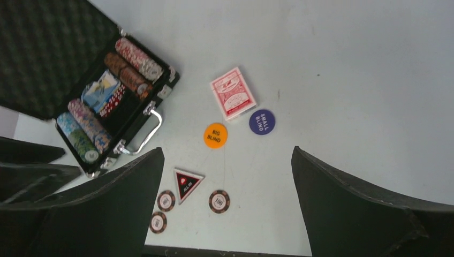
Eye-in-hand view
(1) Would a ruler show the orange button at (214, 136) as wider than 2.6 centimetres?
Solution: Yes.
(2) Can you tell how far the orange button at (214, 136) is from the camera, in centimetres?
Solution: 44.5
